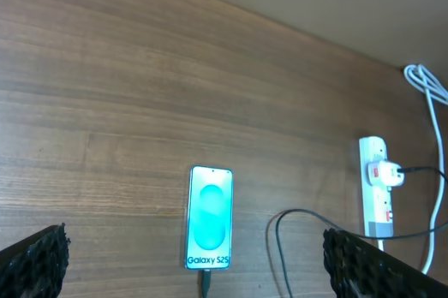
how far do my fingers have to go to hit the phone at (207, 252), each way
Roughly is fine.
8 millimetres to the right; 239 millimetres down; 217 millimetres forward
